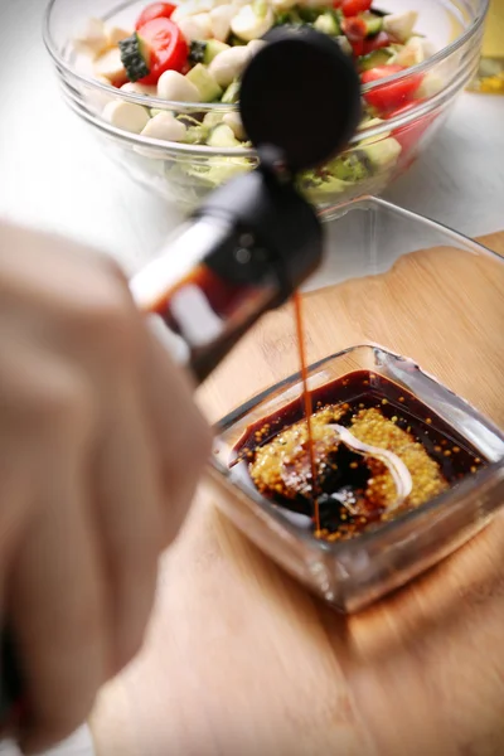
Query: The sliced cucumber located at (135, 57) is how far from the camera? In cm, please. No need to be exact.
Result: About 58 cm
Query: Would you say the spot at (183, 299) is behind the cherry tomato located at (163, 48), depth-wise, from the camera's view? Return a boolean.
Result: False
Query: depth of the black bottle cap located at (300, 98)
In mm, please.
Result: About 351 mm
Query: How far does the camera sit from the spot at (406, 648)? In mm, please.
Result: About 425 mm
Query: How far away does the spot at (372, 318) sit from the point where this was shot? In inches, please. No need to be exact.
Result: About 20 in
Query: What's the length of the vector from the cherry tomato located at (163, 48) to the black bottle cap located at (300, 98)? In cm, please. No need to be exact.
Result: About 25 cm
